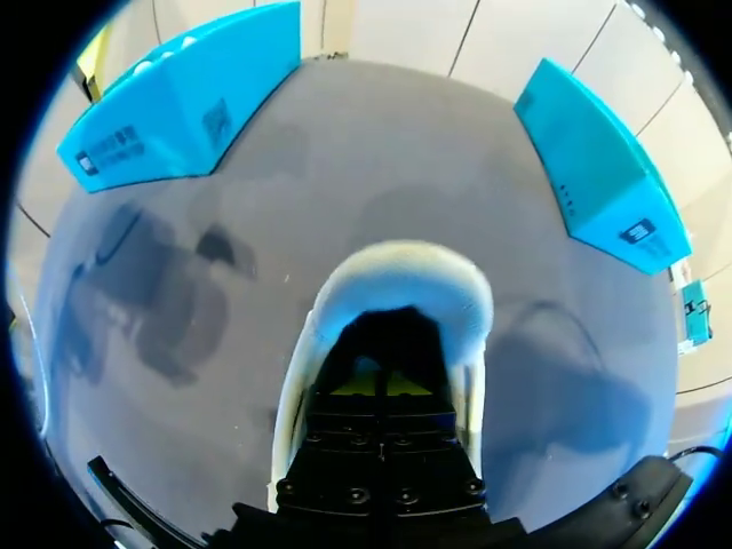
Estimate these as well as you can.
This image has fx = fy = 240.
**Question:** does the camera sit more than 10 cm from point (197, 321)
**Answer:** yes

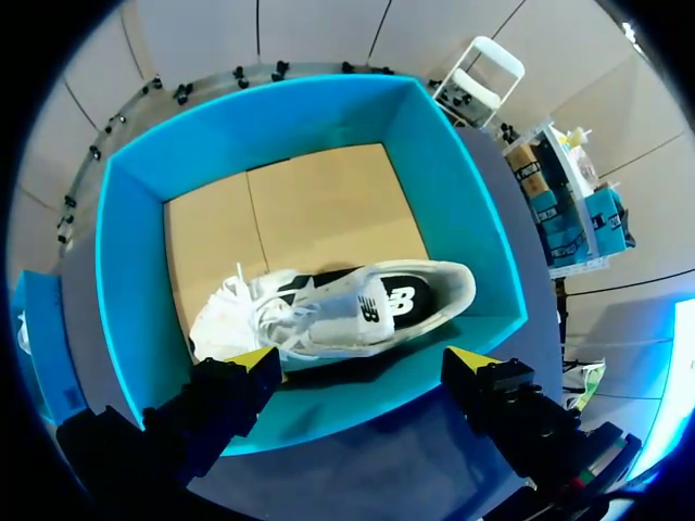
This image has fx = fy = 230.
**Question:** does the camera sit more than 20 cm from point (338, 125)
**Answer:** yes

